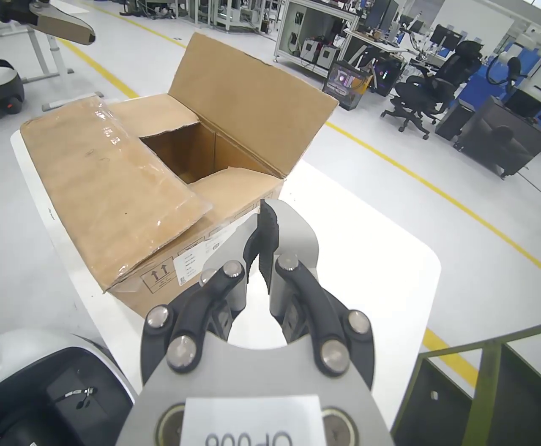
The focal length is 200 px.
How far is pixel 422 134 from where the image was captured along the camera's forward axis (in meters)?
2.514

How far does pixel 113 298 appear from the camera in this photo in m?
0.298

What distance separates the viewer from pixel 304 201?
0.499 metres

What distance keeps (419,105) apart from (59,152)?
3.225m

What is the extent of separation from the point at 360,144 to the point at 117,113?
2157mm

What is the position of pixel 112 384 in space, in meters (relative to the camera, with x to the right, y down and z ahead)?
(-0.374, 0.418, 0.471)

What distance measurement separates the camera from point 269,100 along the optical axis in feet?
0.953

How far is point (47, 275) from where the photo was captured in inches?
32.21

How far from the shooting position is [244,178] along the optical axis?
0.286 meters

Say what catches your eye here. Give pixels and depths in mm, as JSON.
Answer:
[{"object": "box", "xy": [126, 182], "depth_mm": 225}]

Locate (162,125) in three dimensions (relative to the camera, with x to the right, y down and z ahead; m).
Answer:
(-0.162, -0.146, 0.321)

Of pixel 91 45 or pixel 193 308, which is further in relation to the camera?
pixel 91 45

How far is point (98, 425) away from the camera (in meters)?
0.414

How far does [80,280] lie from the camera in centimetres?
30.3

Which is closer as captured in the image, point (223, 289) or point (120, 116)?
point (223, 289)

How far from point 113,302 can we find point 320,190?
48.4 cm

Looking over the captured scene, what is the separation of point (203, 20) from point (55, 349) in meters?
5.443

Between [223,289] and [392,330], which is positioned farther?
[392,330]
